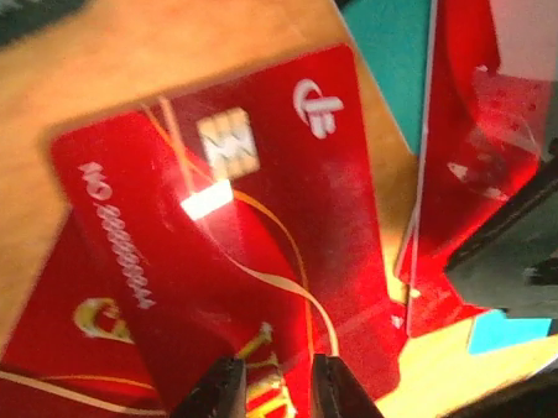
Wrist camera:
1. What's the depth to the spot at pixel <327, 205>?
9.5 cm
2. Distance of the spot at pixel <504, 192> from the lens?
11.6 cm
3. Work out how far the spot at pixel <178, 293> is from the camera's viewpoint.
8.6 cm
